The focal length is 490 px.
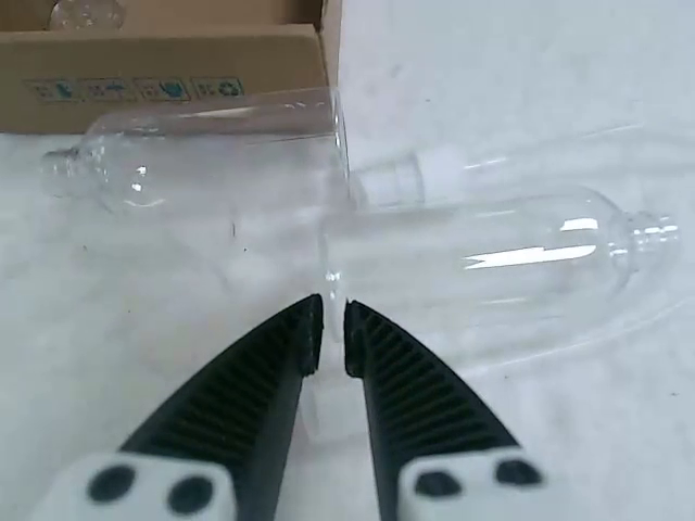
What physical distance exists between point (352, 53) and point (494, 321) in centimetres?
14.9

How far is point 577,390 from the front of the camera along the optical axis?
167 mm

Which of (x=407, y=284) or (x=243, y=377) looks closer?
(x=243, y=377)

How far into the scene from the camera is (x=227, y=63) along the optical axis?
0.567ft

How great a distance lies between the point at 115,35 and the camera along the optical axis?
0.543ft

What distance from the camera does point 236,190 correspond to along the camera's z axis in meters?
0.211

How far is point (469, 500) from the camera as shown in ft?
0.230

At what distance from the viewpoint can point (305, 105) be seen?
191 mm

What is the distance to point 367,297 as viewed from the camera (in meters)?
0.186

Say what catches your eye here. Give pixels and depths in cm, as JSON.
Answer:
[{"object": "box wall", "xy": [163, 76], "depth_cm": 18.0}]

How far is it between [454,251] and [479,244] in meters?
0.010

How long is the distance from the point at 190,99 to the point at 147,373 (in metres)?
0.105

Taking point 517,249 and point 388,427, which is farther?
point 517,249

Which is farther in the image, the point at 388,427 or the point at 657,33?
the point at 657,33

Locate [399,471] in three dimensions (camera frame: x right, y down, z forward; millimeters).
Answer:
(7, 35, 82)

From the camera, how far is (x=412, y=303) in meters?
0.184

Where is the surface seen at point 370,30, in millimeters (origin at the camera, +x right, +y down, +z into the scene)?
(8, -116, 248)

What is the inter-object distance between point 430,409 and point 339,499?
7.9 cm
